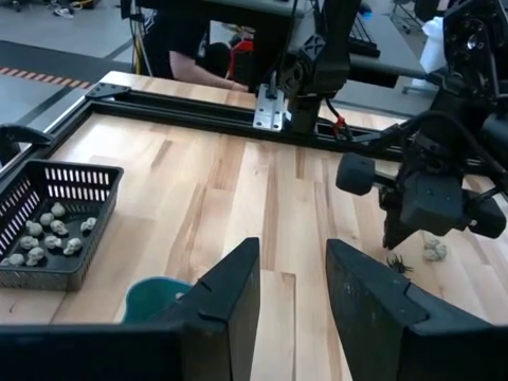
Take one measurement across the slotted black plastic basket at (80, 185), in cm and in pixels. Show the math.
Physical size ~ 15.0 cm
Opposite edges: (4, 287), (57, 162)
Apparent size = sqrt((57 - 4)**2 + (287 - 162)**2) = 136 px
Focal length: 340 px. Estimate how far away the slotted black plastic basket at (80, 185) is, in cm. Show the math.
Distance = focal length * physical size / apparent size = 340 * 15.0 / 136 = 37.5 cm
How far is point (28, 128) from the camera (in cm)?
47.1
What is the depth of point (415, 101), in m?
2.870
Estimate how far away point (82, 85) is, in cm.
237.9
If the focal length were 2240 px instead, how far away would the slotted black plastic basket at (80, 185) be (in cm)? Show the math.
Distance = focal length * physical size / apparent size = 2240 * 15.0 / 136 = 247.1 cm
